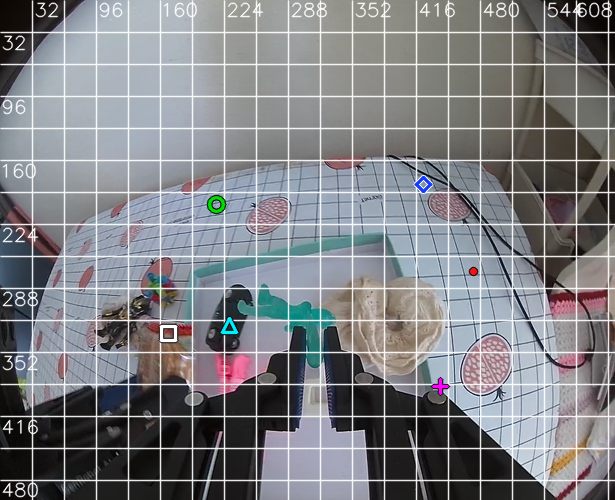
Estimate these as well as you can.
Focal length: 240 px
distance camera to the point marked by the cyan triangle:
224 mm.
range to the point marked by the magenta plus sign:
182 mm.
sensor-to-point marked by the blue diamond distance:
308 mm.
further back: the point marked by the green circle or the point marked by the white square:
The point marked by the green circle.
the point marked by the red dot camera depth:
231 mm.
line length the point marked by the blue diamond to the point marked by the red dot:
153 mm.
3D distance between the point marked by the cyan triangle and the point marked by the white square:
93 mm.
